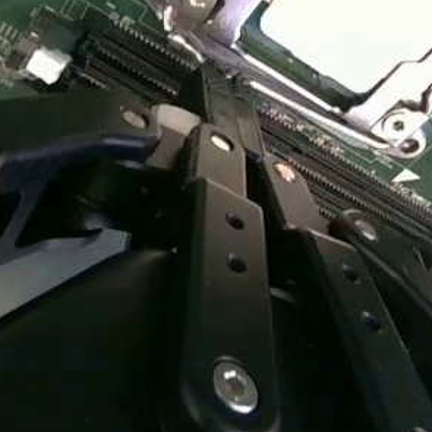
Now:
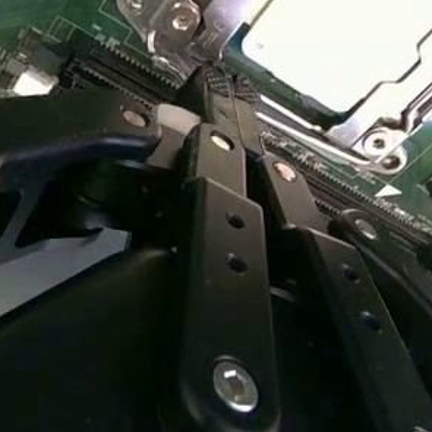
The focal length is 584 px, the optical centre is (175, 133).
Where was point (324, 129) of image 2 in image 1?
[343, 111]
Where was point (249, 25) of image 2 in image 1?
[268, 2]
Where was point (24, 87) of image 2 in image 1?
[36, 66]
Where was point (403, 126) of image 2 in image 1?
[423, 108]
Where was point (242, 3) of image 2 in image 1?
out of view
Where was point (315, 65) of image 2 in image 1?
[335, 43]
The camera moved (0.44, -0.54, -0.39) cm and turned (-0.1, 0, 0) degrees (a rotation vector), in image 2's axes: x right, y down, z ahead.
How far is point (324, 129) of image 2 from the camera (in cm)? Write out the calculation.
Same point in image 1: (343, 111)
Lens distortion: small
Without the rotation = (343, 111) rotated by (0.1, 0, 0) degrees = (343, 110)
Shift in x = 343 - 324 = 19 px
Pixels from centre = 343 - 175 = 168 px
Depth = (focal length * move right - pixels from centre * move ahead) / shift = (584 * 0.44 - 168 * (-0.39)) / 19 = (256.96 - (-65.52)) / 19 = 322.48 / 19 = 17.0 cm
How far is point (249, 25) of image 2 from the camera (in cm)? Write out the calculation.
Same point in image 1: (268, 2)
Lens distortion: small
Without the rotation = (268, 2) rotated by (0.1, 0, 0) degrees = (268, 1)
Shift in y = 1 - 25 = -24 px
Pixels from centre = 1 - 133 = -132 px
Depth = (focal length * move down - pixels from centre * move ahead) / shift = (584 * (-0.54) - (-132) * (-0.39)) / (-24) = (-315.36 - 51.48) / (-24) = -366.84 / (-24) = 15.3 cm
